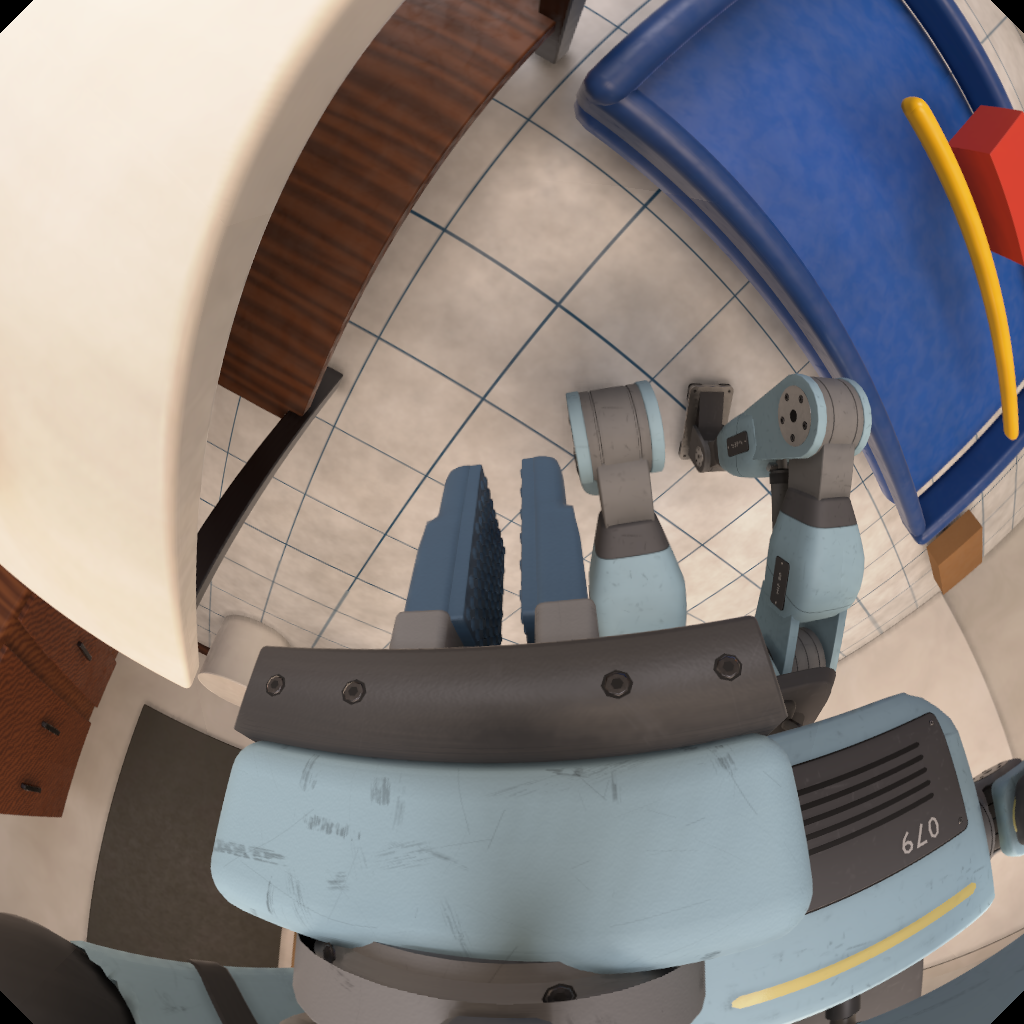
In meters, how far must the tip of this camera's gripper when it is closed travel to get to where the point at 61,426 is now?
0.29

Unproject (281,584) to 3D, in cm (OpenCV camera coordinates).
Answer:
(-97.5, 30.7, 158.9)

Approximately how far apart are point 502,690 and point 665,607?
524 millimetres

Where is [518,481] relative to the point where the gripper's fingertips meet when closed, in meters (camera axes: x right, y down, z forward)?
(0.018, -0.086, 1.067)

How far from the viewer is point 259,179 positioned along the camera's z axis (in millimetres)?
105

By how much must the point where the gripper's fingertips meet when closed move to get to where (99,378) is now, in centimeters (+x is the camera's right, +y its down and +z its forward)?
(-21.3, -6.8, 0.4)

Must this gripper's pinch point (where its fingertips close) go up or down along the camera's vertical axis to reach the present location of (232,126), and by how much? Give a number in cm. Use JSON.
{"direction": "up", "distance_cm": 12.9}

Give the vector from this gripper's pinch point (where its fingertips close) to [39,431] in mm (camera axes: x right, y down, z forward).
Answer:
(-321, -54, 21)

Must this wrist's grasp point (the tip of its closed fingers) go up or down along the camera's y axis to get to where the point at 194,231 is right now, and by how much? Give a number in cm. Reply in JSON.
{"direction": "up", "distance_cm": 10.3}

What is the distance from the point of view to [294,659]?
0.07 m

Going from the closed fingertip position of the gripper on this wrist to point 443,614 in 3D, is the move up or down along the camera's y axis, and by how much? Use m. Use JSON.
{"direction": "down", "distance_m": 0.021}

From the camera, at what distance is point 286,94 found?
7.7cm

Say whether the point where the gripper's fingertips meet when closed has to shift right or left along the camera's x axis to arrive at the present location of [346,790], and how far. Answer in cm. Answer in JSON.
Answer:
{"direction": "left", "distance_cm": 2.5}

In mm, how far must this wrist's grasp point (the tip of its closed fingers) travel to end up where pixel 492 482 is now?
1076

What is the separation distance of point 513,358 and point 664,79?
0.69 metres

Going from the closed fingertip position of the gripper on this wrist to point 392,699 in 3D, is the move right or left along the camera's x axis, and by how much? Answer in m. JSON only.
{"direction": "left", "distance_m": 0.020}

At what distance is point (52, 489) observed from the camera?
0.19 metres

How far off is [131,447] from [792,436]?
744 mm

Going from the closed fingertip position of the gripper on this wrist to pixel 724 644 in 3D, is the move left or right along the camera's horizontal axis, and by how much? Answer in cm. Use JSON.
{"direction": "right", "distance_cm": 3.4}

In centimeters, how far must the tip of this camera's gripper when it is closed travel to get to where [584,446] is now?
40.6
